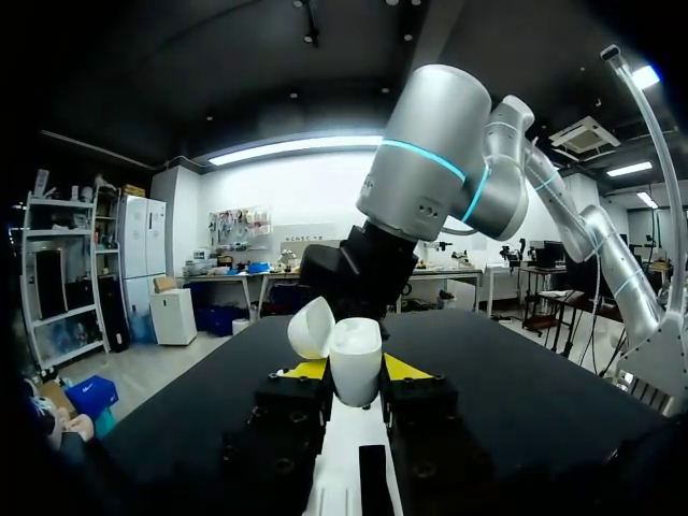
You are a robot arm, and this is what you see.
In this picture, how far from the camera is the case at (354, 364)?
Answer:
about 0.10 meters
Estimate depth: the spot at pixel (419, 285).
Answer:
about 3.12 meters
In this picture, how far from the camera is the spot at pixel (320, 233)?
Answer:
about 3.13 meters
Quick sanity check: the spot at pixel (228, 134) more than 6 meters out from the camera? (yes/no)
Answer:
no
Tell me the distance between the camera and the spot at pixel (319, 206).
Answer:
about 3.13 meters
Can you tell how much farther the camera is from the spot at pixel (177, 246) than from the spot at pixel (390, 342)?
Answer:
about 2.15 meters
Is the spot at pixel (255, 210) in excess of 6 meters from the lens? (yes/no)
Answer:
no
